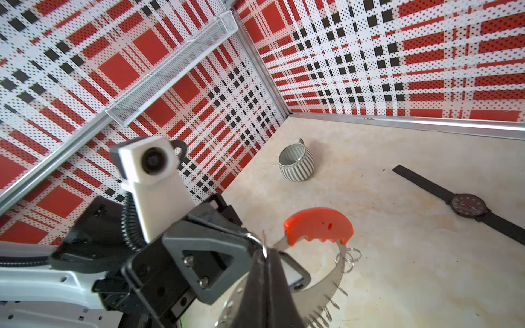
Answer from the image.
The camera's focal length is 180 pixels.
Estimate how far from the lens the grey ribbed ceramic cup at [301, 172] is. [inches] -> 20.0 inches
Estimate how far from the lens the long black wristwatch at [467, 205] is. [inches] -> 11.9 inches
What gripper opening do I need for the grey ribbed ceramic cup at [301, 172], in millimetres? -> 95 millimetres
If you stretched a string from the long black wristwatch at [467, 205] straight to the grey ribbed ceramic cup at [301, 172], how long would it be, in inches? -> 12.4 inches
